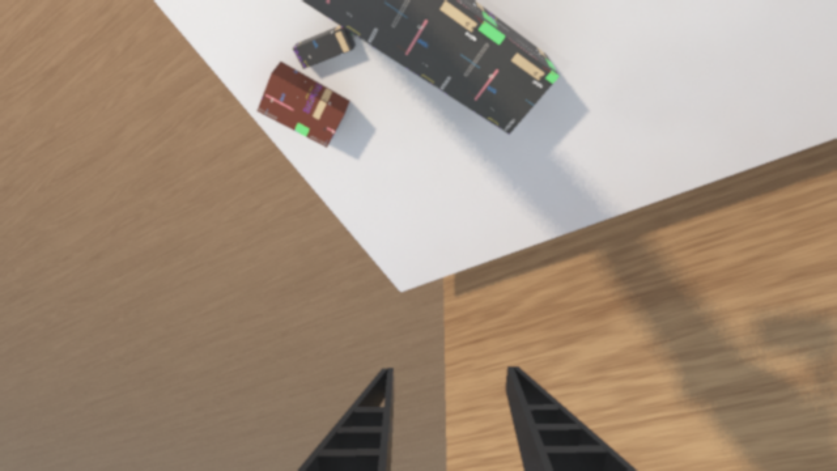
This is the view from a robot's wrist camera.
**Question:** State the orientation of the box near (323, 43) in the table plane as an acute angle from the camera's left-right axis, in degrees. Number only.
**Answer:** 20

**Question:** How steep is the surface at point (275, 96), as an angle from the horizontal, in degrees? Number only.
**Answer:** 0

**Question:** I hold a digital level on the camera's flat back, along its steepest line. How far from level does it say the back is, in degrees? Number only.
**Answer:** 41

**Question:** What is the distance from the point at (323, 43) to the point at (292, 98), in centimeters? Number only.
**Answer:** 6.4

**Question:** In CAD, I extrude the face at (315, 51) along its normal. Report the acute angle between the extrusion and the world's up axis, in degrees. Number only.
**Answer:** 0

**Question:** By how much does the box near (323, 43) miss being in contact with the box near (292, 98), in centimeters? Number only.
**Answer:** 1.2

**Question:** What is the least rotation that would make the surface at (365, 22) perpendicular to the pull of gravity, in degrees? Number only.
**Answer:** 0

